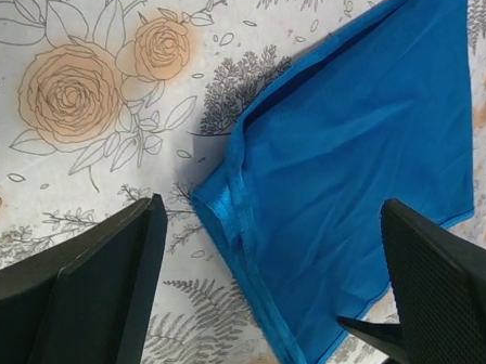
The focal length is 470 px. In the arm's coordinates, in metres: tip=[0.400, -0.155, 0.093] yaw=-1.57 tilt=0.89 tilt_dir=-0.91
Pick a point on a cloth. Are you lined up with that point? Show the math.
Cloth: at (353, 137)
Going straight down, the gripper lands at: (144, 139)
Error right in the image: about 0.133 m
Error up in the image: about -0.031 m
Image right, in the arm's axes = (cos(yaw), sin(yaw)) = (cos(-1.57), sin(-1.57)) = (0.001, -1.000)
Image up, in the arm's axes = (-sin(yaw), cos(yaw)) = (1.000, 0.001)
Move = error right * image right + error up * image up = 0.133 * (0.001, -1.000) + (-0.031) * (1.000, 0.001) = (-0.031, -0.133) m
New position = tip + move = (0.400, -0.155) + (-0.031, -0.133) = (0.369, -0.288) m
Length of the move = sqrt((-0.031)^2 + (-0.133)^2) = 0.137 m
Lined up (within 0.02 m)? 0.137 >= 0.02, so no
